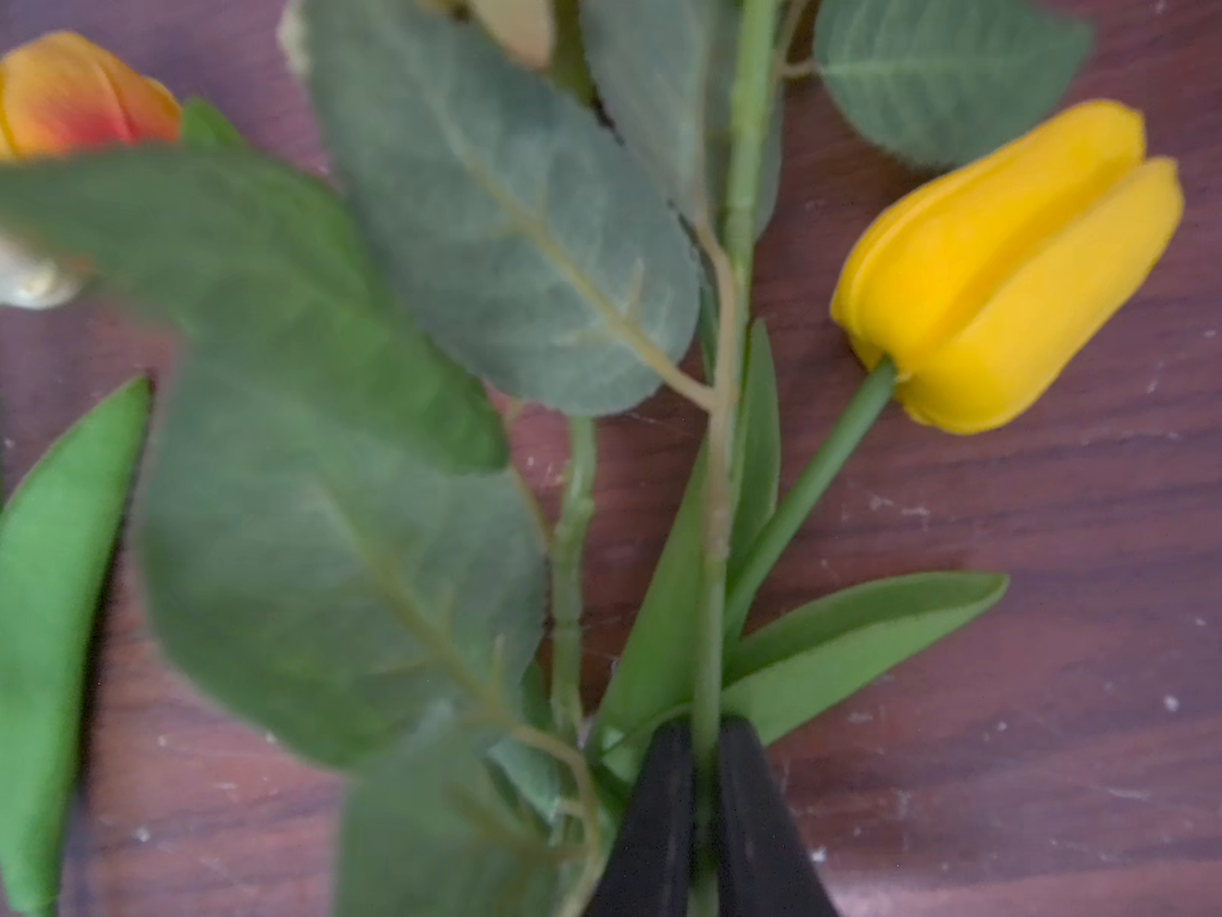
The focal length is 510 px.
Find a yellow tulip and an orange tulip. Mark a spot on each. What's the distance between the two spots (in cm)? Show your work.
Yellow tulip: at (1001, 262), depth ≈ 7.4 cm
Orange tulip: at (69, 100), depth ≈ 9.9 cm
Gap across the image ≈ 16.8 cm
Depth gap = 9.9 − 7.4 = 2.5 cm
Distance = √(gap across the image² + depth gap²) = √(16.8² + 2.5²) = 17.0 cm
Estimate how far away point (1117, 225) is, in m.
0.073
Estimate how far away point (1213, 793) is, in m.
0.093
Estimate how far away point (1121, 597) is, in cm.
9.6
